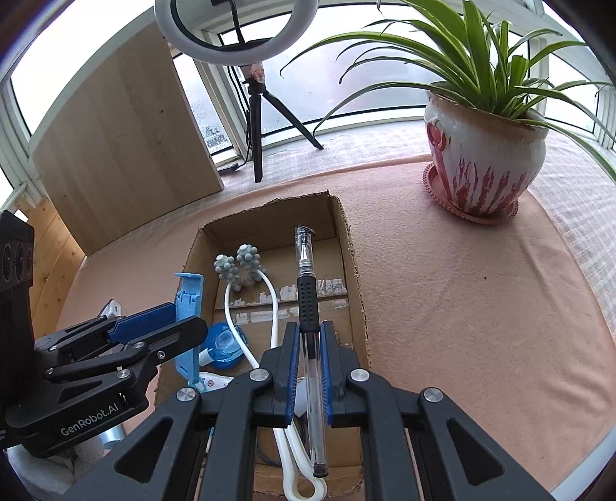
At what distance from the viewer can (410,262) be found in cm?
24.0

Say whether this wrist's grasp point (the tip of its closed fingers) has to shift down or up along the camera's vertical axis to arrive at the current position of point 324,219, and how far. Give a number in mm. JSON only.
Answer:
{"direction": "up", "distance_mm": 90}

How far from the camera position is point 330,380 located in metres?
0.078

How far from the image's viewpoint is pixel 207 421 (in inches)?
2.43

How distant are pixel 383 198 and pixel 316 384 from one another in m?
0.270

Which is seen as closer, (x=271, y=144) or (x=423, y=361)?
(x=423, y=361)

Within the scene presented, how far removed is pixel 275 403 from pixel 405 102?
63.4 centimetres

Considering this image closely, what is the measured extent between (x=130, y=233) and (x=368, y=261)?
0.557 meters

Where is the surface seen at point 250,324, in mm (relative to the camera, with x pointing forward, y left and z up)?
(240, 62, -60)

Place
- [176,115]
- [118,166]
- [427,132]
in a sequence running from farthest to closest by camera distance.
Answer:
[118,166]
[176,115]
[427,132]

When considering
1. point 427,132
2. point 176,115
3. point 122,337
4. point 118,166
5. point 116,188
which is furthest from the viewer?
point 116,188

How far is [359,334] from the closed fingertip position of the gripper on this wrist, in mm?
55

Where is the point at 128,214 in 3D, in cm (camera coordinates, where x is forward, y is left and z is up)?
(44.0, 43.3, 12.6)

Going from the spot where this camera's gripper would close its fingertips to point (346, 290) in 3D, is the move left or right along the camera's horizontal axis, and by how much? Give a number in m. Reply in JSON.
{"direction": "right", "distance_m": 0.036}

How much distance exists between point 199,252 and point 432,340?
26.1cm

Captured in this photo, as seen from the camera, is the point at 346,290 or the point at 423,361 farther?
the point at 346,290

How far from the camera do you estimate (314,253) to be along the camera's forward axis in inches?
10.76

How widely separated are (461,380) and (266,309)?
0.672 feet

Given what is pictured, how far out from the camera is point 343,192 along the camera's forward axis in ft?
1.089

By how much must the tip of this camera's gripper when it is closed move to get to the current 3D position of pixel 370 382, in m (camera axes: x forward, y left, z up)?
(-0.054, -0.021, -0.004)

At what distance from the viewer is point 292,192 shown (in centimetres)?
36.1

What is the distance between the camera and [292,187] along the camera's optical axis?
36.9 cm

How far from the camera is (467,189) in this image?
21.5 cm

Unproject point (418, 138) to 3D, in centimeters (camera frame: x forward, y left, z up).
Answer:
(39.5, -22.3, 26.1)

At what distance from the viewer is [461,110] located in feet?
0.492

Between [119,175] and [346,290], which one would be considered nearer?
[346,290]

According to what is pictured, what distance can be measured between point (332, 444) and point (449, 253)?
22.6cm
